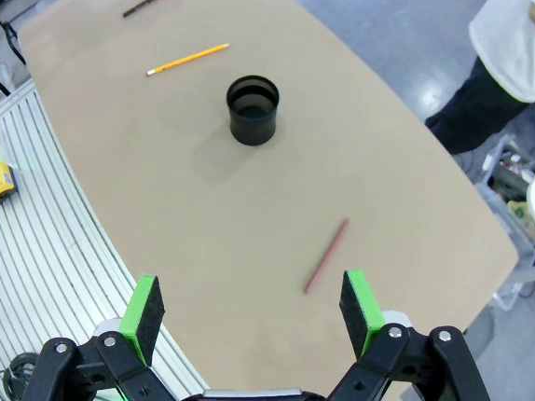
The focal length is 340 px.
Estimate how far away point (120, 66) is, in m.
0.656
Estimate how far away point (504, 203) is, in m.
1.335
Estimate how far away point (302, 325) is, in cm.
50.2
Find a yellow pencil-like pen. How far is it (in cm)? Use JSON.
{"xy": [224, 46], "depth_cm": 65.8}
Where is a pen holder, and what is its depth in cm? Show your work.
Position in the image: (253, 97)
Opposite edges: (253, 76), (253, 145)
Apparent span = 145 - 76 = 69 px
True span ≈ 11.8 cm
Distance = focal length · true span / apparent span = 340 · 11.8 / 69 = 58.1 cm
